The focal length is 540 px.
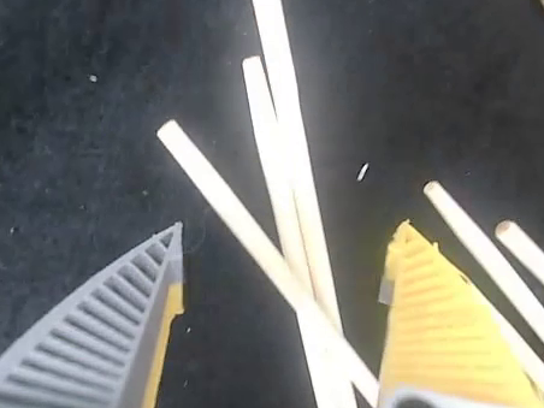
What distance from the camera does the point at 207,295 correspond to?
0.518 ft

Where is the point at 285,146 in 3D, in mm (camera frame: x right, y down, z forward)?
(4, -16, 150)

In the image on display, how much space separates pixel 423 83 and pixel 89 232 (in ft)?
0.33

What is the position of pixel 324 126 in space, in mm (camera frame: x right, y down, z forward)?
(15, -21, 150)

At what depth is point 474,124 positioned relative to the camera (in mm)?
155

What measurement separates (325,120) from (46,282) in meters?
0.09

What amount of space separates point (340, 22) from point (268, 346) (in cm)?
9.6

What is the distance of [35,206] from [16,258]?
0.01 m

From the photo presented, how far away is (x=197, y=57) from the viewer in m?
0.14

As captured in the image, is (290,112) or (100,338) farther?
(290,112)

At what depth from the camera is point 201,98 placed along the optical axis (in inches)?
5.63

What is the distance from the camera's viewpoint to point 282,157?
0.15m

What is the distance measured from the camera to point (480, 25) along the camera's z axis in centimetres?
14.7

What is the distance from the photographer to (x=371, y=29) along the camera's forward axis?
14.4 centimetres

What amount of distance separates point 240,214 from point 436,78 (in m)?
0.07

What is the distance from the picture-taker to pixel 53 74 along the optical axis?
13.5 centimetres

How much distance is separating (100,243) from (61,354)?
0.06 metres

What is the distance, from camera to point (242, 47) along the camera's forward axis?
14.2 centimetres

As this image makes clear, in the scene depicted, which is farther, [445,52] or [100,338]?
[445,52]

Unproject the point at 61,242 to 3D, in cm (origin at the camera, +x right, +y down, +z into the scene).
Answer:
(-5.6, 1.0, 14.5)
